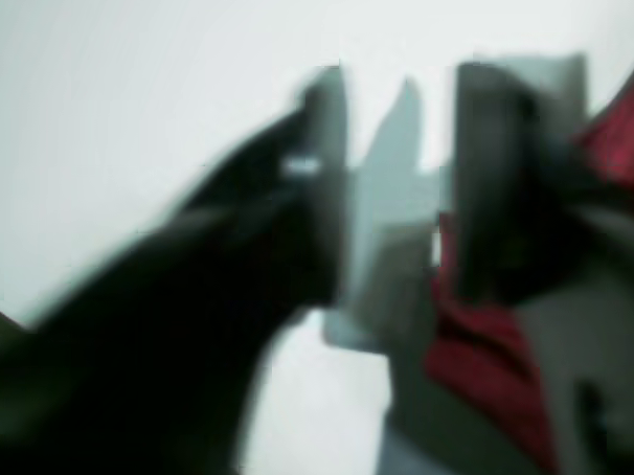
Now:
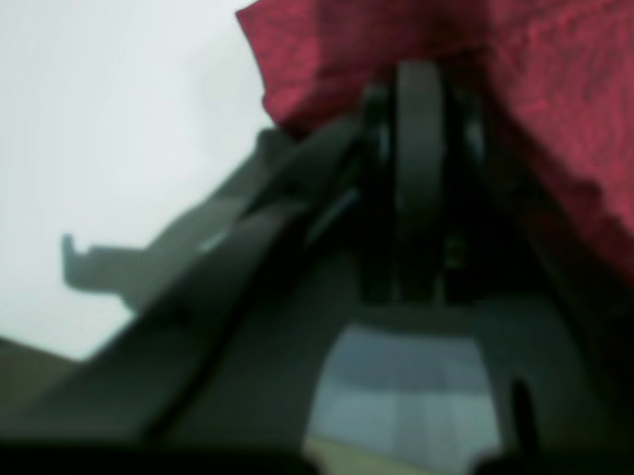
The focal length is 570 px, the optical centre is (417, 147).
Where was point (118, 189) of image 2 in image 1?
[308, 345]
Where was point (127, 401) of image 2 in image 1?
on the gripper
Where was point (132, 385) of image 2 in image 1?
on the gripper
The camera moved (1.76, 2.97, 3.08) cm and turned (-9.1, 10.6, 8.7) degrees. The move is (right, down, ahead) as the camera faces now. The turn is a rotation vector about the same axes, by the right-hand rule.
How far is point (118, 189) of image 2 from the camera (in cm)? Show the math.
In image 1: (308, 345)
Lens distortion: small
With the camera's turn undone = (308, 345) rotated by (9.1, -10.6, -8.7) degrees = (226, 277)
Disparity in x = 226 - 118 = 108 px
Pixels from centre = 226 - 417 = -191 px
Depth = (focal length · move right - pixels from centre · move ahead) / disparity = (570 · 1.76 - (-191) · 3.08) / 108 = (1003.2 - (-588.28)) / 108 = 1591.48 / 108 = 14.7 cm
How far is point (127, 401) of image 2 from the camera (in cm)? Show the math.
In image 1: it moves with the camera, so can't triangulate
Depth ≈ 5.3 cm
